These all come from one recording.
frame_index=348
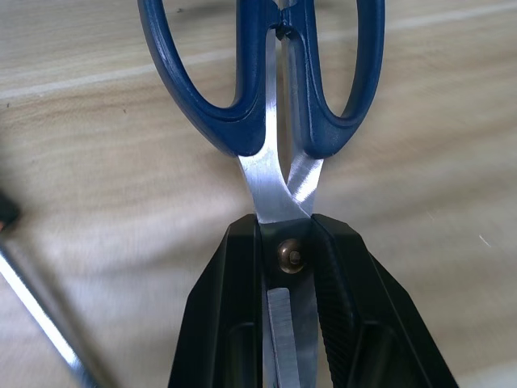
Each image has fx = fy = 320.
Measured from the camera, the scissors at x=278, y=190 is 9.1 cm away.
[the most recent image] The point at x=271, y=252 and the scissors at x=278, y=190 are 1.8 cm apart.
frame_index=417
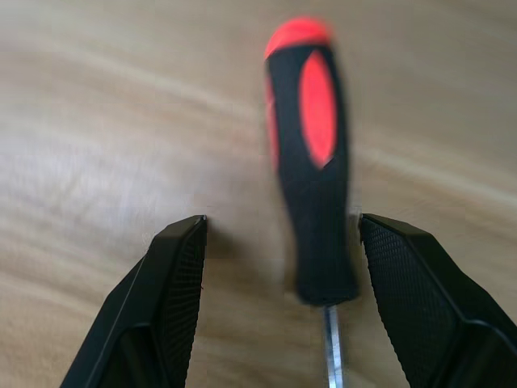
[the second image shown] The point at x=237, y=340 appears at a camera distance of 10.1 cm.
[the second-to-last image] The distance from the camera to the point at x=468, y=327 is 11.4 cm.
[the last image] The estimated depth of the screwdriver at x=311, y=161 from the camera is 9.6 cm.
